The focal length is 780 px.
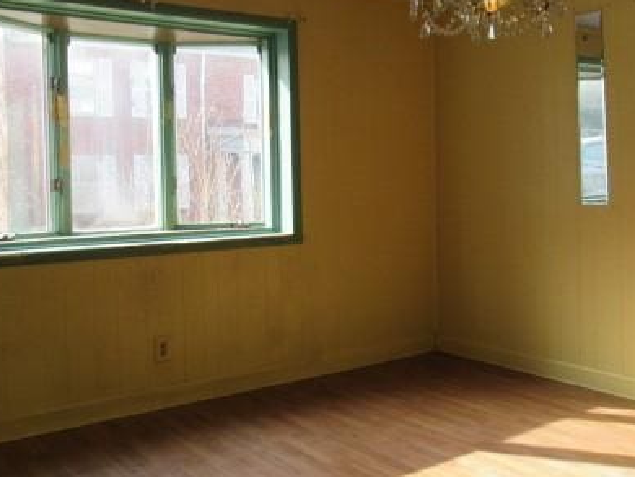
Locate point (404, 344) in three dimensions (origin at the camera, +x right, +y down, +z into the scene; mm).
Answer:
(617, 743, 5485)

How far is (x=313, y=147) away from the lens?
4.95 m

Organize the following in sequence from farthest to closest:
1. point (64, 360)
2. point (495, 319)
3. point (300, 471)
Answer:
point (495, 319) → point (64, 360) → point (300, 471)

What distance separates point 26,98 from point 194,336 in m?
1.60

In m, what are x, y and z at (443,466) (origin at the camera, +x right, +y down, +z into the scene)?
(0.56, 1.00, 3.45)

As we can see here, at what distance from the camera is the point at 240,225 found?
499 cm

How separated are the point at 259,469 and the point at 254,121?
2.33 meters

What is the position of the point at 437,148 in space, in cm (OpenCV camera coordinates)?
(86, -64, 550)

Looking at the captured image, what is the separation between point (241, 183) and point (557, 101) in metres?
2.03

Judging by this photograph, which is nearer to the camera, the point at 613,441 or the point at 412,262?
the point at 613,441

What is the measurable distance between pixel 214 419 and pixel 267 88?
80.4 inches

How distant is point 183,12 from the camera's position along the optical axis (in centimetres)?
444

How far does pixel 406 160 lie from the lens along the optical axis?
17.6 ft

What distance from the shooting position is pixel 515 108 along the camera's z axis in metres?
4.83

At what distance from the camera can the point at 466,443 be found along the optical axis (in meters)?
3.72

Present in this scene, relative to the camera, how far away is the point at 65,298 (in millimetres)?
4206

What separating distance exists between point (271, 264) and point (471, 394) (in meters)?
1.43

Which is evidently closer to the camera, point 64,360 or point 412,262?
point 64,360

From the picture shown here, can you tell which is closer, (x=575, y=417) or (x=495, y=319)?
(x=575, y=417)

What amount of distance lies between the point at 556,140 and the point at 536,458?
1971 millimetres

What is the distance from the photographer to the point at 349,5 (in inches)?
199

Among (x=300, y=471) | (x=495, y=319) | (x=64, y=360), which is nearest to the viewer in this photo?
(x=300, y=471)

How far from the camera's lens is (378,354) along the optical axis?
5.36 metres
